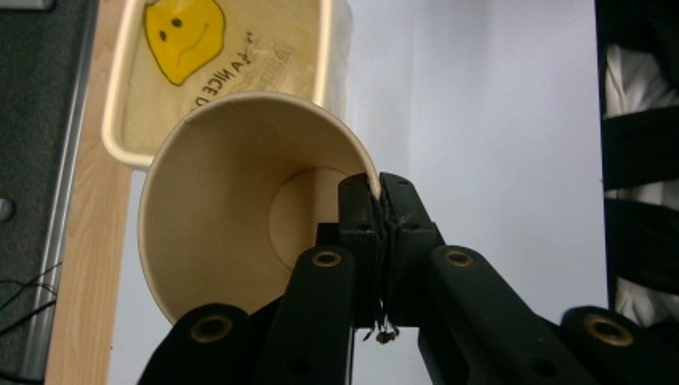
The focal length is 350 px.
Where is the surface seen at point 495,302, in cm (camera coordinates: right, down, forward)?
(2.8, 1.9, 6.2)

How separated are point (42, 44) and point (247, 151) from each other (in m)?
1.640

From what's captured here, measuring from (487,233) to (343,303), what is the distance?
0.316 m

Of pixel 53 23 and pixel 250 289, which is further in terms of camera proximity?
pixel 53 23

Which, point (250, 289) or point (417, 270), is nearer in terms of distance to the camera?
point (417, 270)

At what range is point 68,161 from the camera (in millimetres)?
1204

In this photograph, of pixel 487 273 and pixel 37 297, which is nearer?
pixel 487 273

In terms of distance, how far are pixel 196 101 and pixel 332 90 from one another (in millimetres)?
162

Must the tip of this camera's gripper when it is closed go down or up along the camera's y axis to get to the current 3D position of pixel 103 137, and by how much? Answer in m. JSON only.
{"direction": "up", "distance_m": 0.047}

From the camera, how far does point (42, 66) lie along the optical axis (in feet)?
4.175

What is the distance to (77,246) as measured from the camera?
16.90 inches

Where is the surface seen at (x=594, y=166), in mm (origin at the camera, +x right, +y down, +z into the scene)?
(248, -26, 336)

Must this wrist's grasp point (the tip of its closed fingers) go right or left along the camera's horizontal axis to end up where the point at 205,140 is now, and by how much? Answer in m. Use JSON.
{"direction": "left", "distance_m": 0.059}

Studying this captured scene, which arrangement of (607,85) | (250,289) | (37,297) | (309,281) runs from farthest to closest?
1. (37,297)
2. (607,85)
3. (250,289)
4. (309,281)

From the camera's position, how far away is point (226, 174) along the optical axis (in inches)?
6.22

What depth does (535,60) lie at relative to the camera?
1.170 feet

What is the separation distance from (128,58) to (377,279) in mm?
271

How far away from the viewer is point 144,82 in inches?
10.89

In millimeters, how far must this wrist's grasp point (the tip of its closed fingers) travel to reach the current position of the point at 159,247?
70

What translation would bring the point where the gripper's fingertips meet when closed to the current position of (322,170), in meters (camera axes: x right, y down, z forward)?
(-0.019, -0.020, 0.078)

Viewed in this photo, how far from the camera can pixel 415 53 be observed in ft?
1.234

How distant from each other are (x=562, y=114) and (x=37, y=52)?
1.700 metres

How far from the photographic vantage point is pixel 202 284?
134mm

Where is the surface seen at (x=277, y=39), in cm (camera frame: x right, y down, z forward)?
(-5.9, -14.7, 33.2)

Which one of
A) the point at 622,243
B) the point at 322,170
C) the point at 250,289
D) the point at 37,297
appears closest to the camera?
the point at 250,289

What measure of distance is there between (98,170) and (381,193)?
0.464 metres

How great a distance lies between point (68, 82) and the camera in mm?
1247
